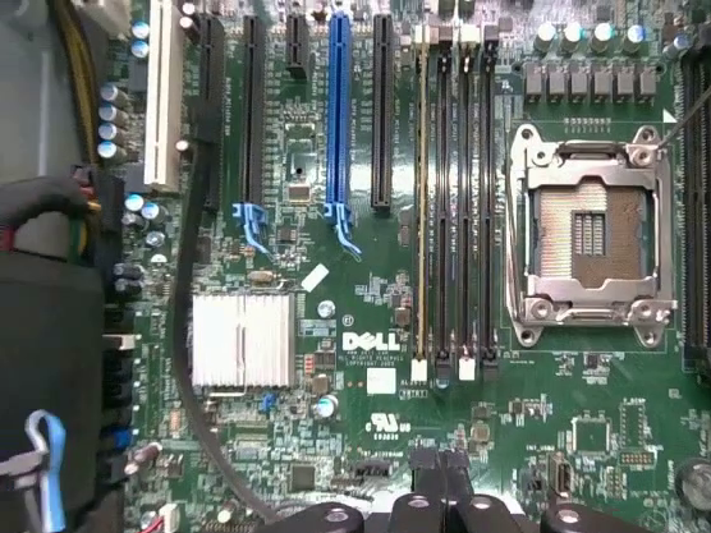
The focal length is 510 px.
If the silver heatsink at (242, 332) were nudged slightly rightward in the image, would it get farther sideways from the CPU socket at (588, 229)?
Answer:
no
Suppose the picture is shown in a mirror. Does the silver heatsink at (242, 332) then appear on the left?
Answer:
no
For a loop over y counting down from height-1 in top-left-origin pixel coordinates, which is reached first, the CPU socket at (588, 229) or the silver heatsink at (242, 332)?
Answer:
the silver heatsink
